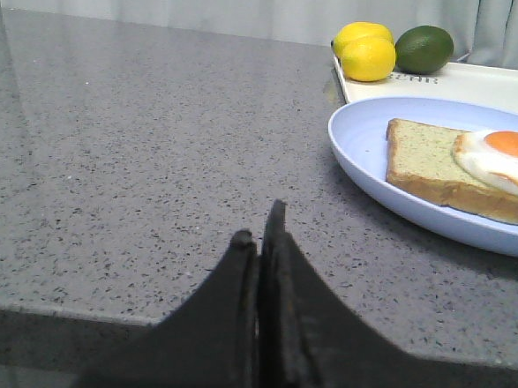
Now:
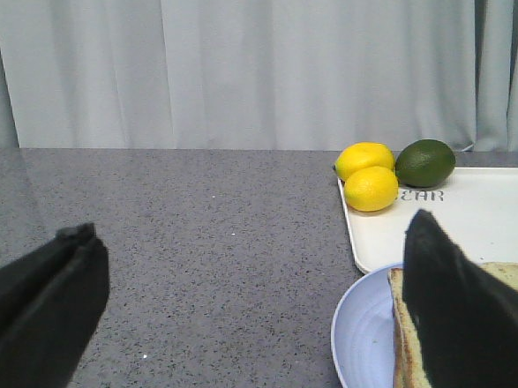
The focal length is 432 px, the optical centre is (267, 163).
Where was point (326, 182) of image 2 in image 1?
[322, 64]
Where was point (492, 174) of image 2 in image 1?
[486, 73]
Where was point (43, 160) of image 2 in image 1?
[25, 18]
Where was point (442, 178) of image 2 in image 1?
[438, 66]
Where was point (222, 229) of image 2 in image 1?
[213, 78]
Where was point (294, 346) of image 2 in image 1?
[282, 149]
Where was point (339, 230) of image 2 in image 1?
[332, 91]
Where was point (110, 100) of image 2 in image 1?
out of view
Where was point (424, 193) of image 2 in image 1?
[419, 78]
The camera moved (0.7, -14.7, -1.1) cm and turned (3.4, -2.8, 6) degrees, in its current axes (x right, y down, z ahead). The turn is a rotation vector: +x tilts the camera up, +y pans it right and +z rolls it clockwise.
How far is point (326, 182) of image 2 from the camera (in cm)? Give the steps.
Match in image 1: (322, 64)
Lens distortion: small
Without the rotation = (322, 64) rotated by (-3.4, 2.8, -6) degrees = (333, 84)
Shift in y = 84 − 182 = -98 px
Pixels from centre = 84 − 163 = -79 px
Depth = (focal length × move down − pixels from centre × move ahead) / shift = (432 × (-14.7) − (-79) × (-1.1)) / (-98) = (-6350.4 − 86.9) / (-98) = -6437.3 / (-98) = 65.7 cm
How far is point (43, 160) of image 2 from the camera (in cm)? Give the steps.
Match in image 1: (25, 18)
Lens distortion: small
Without the rotation = (25, 18) rotated by (-3.4, 2.8, -6) degrees = (44, 73)
Shift in y = 73 − 160 = -87 px
Pixels from centre = 73 − 163 = -90 px
Depth = (focal length × move down − pixels from centre × move ahead) / shift = (432 × (-14.7) − (-90) × (-1.1)) / (-87) = (-6350.4 − 99) / (-87) = -6449.4 / (-87) = 74.1 cm
